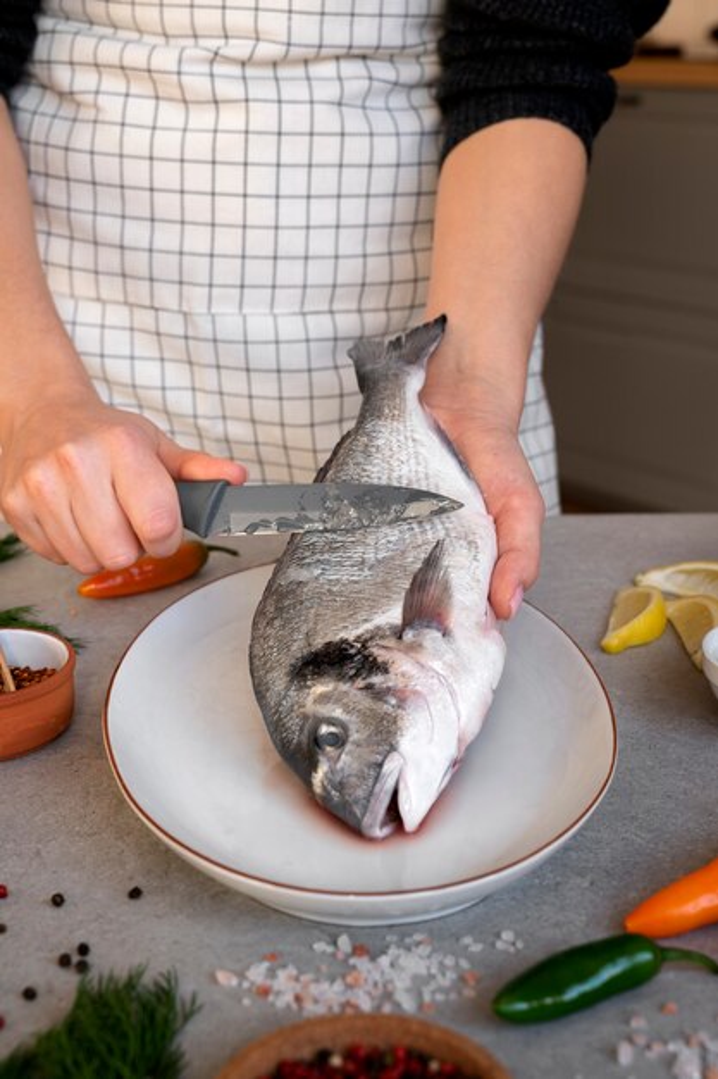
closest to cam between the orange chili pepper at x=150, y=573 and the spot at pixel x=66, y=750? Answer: The spot at pixel x=66, y=750.
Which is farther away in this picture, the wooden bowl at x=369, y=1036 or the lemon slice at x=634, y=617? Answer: The lemon slice.
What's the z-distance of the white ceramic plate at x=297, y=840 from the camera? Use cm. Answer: 86 cm.
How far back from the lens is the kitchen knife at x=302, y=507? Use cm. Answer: 95 cm.
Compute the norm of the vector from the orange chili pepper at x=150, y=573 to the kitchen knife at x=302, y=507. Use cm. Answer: 19 cm.
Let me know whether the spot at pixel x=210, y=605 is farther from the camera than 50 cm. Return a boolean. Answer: True
